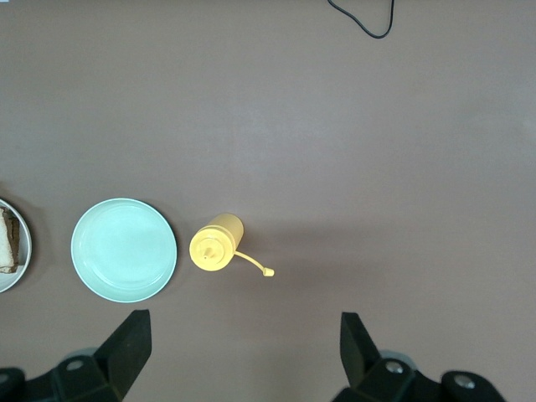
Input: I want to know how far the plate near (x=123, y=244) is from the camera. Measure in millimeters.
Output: approx. 616 millimeters
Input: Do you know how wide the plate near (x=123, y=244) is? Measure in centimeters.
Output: approx. 19.6 centimeters
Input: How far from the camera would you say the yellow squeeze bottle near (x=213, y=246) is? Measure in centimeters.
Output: approx. 44.8 centimeters
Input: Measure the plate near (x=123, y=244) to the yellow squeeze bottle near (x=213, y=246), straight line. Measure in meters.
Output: approx. 0.263 meters
